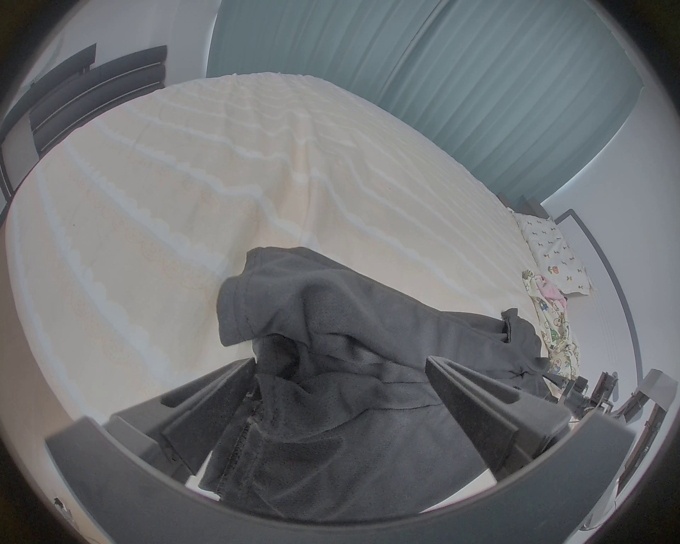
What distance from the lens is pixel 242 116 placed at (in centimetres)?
25.1

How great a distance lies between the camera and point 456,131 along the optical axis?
999 millimetres

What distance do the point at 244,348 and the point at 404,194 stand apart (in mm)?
337

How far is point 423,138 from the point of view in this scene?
802 mm

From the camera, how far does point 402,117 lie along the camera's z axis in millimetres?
1050

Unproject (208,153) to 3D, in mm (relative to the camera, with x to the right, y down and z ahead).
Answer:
(-172, -155, 182)

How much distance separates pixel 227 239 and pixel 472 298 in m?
0.339

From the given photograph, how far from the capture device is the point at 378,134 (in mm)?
468

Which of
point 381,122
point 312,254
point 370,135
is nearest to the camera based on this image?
point 312,254

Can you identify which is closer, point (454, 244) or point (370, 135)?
point (454, 244)

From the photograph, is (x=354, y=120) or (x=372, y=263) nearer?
(x=372, y=263)

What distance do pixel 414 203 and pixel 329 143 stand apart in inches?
7.69

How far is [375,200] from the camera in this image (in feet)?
0.859

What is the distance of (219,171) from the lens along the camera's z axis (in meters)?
0.175

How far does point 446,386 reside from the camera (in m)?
0.068

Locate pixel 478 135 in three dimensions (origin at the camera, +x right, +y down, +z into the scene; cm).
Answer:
(102.3, -100.7, 95.2)

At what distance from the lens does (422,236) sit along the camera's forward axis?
27.0 centimetres

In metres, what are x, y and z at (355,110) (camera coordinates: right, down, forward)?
(0.059, -0.597, 0.543)

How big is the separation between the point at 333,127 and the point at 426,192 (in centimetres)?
26.1

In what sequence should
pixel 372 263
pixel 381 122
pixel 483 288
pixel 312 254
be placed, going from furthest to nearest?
pixel 381 122, pixel 483 288, pixel 372 263, pixel 312 254

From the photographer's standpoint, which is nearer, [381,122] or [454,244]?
[454,244]

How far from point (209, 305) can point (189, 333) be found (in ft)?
0.080

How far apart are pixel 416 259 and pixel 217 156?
296mm
